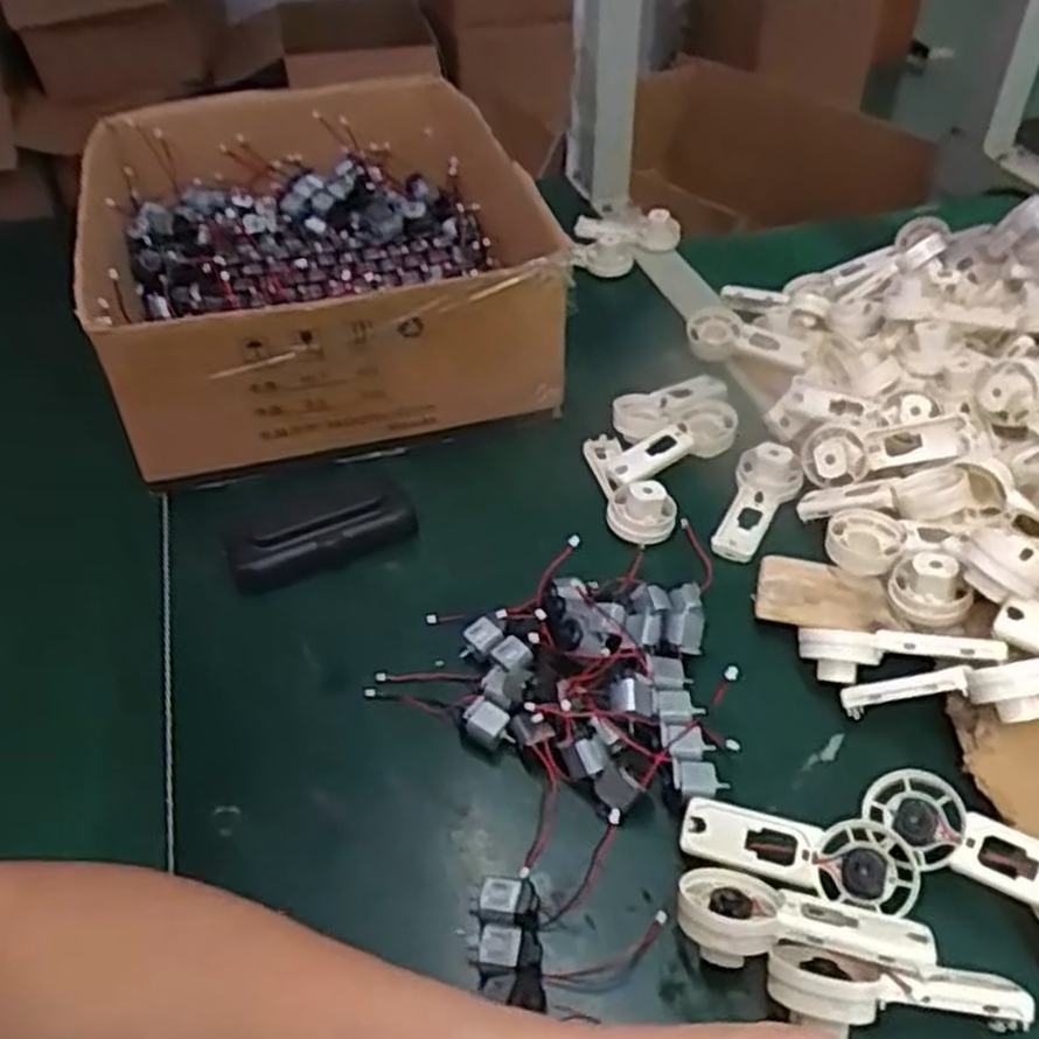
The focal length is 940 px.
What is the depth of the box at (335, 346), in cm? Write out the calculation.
Endpoints: (73, 279), (568, 279)
Actual size ≈ 37.3 cm
Apparent size = 568 - 73 = 495 px
Distance = focal length · actual size / apparent size = 940 · 37.3 / 495 = 70.8 cm
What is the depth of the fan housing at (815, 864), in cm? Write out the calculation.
Endpoints: (682, 820), (922, 877)
Actual size ≈ 10.3 cm
Apparent size = √((922 - 682)² + (877 - 820)²) = 247 px
Distance = focal length · actual size / apparent size = 940 · 10.3 / 247 = 39.2 cm
